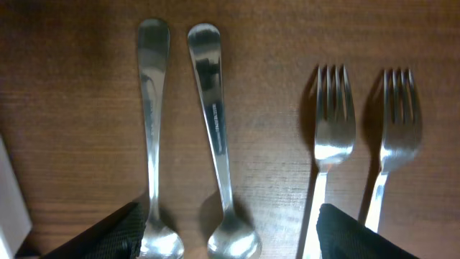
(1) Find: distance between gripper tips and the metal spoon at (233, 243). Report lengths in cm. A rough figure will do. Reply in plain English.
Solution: Measured at the fingertips, my distance to the metal spoon at (233, 243) is 10cm.
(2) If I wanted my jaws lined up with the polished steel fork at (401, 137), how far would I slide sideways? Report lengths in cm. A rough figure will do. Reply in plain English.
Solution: The arm's lateral step to align the jaws with the polished steel fork at (401, 137) is 11cm right.
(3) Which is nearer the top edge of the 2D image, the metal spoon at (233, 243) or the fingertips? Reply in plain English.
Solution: The fingertips are nearer the top of the 2D image than the metal spoon at (233, 243).
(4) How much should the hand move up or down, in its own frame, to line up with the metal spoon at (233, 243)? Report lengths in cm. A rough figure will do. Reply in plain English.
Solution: The up/down move of the end effector in its own frame that lines it up with the metal spoon at (233, 243) is 9cm down.
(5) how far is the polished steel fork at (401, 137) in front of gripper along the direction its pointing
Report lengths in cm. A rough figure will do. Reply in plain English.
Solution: Moving straight along its axis, the tool tip reaches the level of the polished steel fork at (401, 137) after 7cm.
